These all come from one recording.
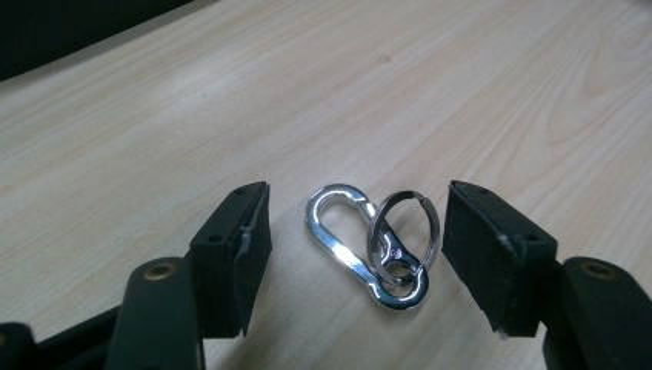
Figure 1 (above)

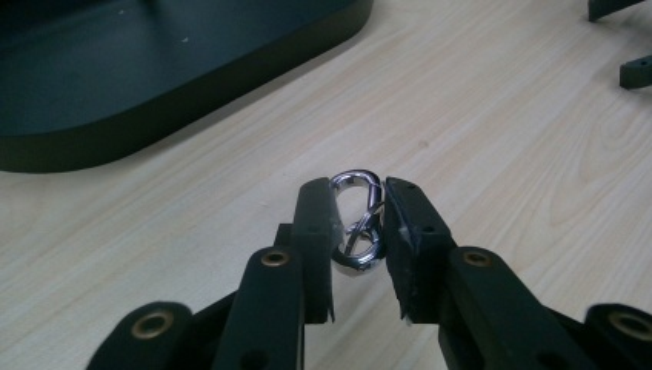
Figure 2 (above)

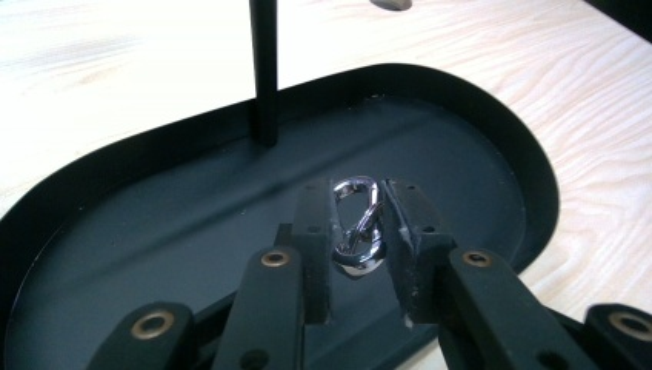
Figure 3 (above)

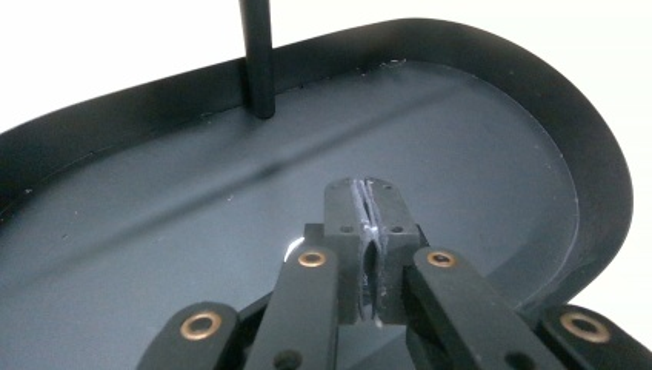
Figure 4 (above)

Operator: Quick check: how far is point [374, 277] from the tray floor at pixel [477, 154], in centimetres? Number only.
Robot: 12.8
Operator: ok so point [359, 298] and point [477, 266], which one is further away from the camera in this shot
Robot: point [477, 266]
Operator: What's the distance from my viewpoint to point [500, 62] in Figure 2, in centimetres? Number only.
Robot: 24.8
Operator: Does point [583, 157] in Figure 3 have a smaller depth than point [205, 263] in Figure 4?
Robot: no
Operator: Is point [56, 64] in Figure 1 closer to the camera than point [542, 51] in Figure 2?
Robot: yes
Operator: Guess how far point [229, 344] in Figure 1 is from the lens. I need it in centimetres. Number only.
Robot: 9.9
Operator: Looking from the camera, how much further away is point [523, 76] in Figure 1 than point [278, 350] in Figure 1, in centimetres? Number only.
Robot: 6.5
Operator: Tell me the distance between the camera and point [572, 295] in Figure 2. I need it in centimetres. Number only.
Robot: 16.7
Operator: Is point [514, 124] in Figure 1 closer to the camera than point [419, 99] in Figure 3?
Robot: yes
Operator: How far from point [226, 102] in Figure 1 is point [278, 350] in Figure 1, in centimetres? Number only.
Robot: 9.8
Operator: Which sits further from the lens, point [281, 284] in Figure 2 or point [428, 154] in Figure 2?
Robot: point [428, 154] in Figure 2
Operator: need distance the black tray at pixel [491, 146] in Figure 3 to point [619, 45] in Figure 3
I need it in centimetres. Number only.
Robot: 25.1
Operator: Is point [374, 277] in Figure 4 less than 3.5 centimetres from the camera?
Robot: no
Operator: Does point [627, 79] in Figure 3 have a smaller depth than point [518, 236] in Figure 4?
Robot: no
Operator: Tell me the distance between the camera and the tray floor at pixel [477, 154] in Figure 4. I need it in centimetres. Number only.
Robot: 18.2
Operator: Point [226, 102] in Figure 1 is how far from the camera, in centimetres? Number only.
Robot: 14.1
